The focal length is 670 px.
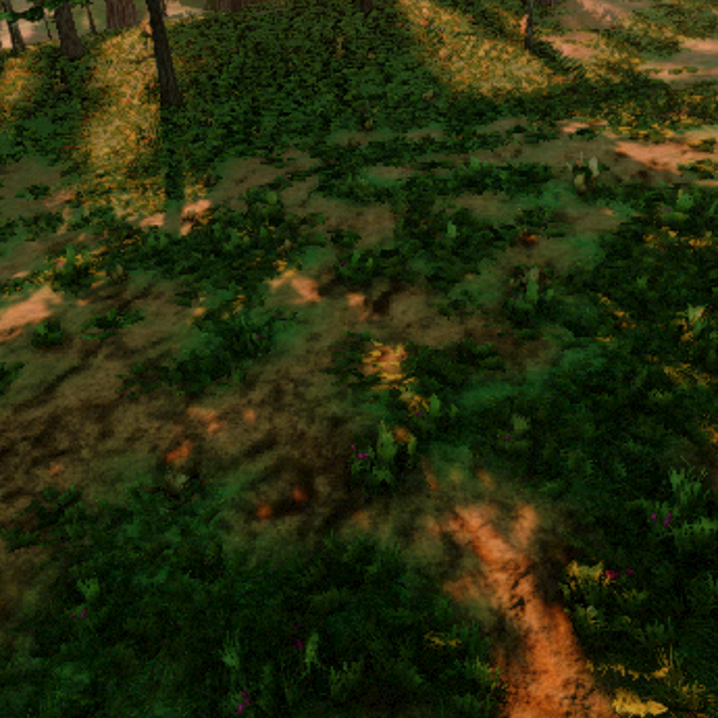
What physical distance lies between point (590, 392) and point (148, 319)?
628 cm

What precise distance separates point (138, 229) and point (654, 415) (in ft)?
33.4

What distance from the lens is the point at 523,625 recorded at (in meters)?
5.57

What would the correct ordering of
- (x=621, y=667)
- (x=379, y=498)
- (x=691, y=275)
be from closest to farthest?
(x=621, y=667), (x=379, y=498), (x=691, y=275)

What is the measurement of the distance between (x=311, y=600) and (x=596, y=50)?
74.8 ft

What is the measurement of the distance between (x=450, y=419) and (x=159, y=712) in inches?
157

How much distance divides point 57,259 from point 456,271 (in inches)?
309

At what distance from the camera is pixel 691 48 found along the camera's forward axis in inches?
865

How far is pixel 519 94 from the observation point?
19.8 m

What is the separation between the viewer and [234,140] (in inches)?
700

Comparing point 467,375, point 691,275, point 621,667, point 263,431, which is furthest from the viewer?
point 691,275

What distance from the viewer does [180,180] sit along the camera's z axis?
15.9 metres

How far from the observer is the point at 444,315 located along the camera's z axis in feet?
31.0

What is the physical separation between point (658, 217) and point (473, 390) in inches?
215

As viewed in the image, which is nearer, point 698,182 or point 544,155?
point 698,182

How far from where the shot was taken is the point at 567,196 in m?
12.5

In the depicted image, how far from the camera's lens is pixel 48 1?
1679 centimetres

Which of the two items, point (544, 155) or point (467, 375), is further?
point (544, 155)

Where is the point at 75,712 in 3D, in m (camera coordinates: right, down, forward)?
(-2.14, 2.59, 5.19)

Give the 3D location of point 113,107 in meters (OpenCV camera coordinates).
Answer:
(-7.92, -8.13, 19.72)

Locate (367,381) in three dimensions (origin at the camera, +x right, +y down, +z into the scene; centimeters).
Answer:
(6, 22, 829)

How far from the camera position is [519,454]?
706cm

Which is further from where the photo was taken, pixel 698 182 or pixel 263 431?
pixel 698 182
